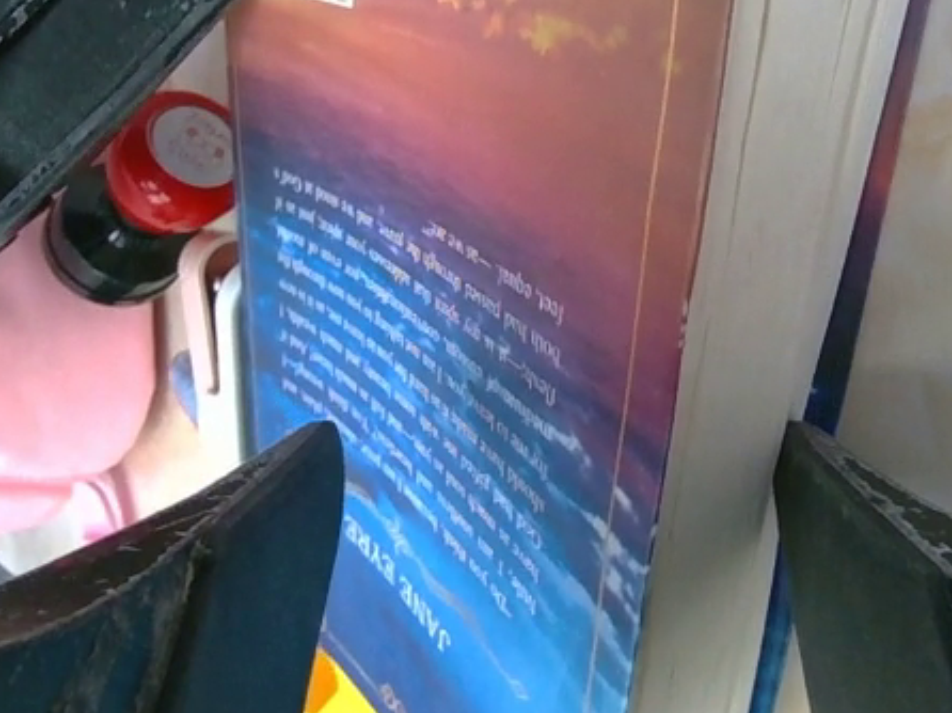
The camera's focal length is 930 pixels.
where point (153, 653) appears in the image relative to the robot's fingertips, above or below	below
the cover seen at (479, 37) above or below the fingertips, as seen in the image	above
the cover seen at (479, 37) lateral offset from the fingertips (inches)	left 0.4
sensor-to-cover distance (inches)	5.3
